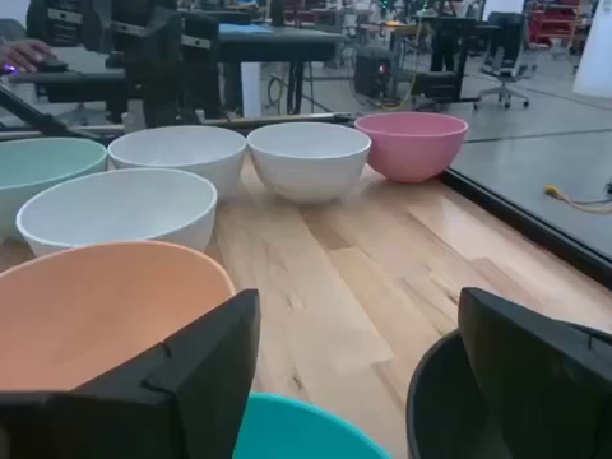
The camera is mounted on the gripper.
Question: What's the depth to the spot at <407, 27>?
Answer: 355.8cm, roughly.

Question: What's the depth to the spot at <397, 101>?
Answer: 380.3cm, roughly.

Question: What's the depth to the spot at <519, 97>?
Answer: 422.9cm, roughly.

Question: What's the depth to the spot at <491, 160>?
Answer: 319.9cm, roughly.

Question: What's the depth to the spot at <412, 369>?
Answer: 28.3cm, roughly.

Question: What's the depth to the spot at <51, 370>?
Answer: 26.4cm, roughly.

